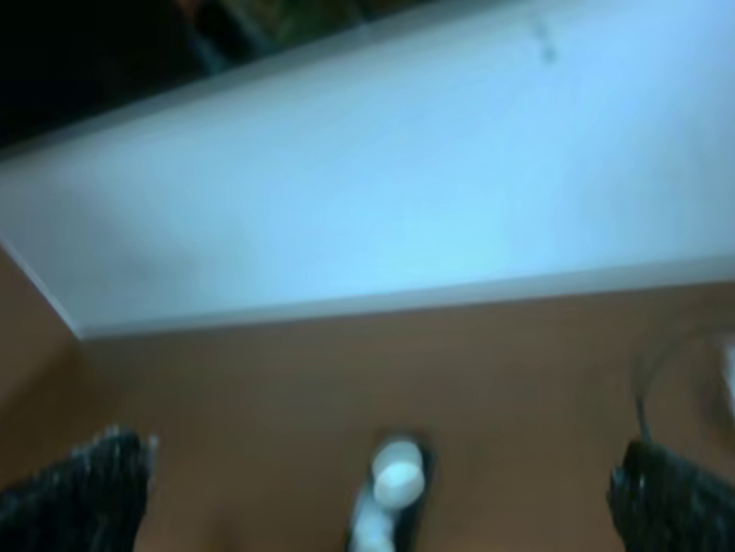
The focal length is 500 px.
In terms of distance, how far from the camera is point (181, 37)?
709 millimetres

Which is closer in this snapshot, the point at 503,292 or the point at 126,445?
the point at 126,445

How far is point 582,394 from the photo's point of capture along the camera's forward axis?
52.8 centimetres

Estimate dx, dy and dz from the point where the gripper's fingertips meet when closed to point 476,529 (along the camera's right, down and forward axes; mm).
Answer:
(96, 195, 350)

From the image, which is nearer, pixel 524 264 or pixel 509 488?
pixel 509 488

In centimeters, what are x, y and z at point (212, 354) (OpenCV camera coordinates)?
(-25.6, 13.1, 83.3)

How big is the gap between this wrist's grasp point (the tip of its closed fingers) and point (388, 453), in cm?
47.3

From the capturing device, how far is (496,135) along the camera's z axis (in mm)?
644

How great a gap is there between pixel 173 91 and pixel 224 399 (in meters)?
0.463

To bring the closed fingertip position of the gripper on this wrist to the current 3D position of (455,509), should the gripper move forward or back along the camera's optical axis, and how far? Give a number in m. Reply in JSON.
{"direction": "forward", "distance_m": 0.372}

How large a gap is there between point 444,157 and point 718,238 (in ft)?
1.244

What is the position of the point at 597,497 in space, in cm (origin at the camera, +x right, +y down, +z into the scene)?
(20.5, 19.7, 43.2)

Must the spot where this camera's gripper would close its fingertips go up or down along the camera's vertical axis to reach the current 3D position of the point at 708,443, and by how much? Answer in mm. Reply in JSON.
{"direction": "down", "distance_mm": 118}

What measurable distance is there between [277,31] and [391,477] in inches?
22.56

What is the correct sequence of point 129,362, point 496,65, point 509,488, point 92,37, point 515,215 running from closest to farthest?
point 509,488
point 496,65
point 515,215
point 92,37
point 129,362

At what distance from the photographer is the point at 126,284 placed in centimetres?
101.2

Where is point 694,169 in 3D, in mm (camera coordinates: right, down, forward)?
(407, -132, 598)

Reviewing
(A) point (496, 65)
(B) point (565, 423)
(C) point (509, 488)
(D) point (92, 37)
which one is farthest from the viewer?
(D) point (92, 37)

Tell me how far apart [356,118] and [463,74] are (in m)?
0.156

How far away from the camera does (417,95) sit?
0.644 m

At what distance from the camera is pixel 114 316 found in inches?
42.61

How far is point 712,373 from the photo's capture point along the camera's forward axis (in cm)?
49.5

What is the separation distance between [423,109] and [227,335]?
19.85 inches

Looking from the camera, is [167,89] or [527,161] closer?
[527,161]

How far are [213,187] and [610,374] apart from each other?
64.1 cm

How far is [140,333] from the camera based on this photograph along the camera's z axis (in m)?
0.983

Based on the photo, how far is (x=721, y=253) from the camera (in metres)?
0.638
